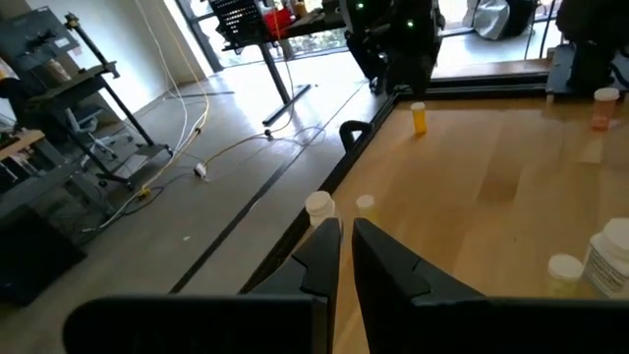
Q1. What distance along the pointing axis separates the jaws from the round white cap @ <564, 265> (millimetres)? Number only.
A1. 166

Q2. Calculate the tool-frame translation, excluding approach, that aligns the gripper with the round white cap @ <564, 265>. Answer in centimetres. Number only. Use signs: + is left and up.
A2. (-23.3, -12.9)

